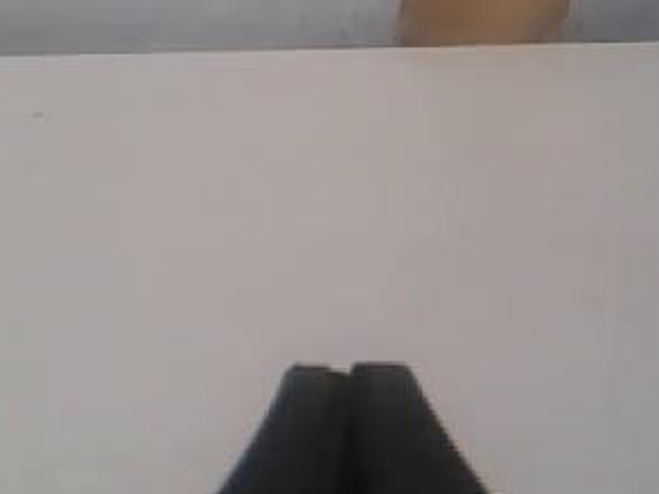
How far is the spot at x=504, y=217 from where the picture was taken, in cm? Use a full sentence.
The estimated depth of the spot at x=504, y=217 from the camera is 53.9 centimeters.
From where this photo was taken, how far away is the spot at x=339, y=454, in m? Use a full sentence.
In this image, the depth of the spot at x=339, y=454 is roughly 0.097 meters.
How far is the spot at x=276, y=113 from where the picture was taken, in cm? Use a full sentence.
From the viewpoint of this photo, the spot at x=276, y=113 is 67.2 centimeters away.
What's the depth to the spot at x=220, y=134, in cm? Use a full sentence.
In camera coordinates, the spot at x=220, y=134 has a depth of 65.1 centimeters.
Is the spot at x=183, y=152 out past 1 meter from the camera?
No.
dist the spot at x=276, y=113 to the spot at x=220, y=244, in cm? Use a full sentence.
As the crow flies, the spot at x=276, y=113 to the spot at x=220, y=244 is 15.9 centimeters.
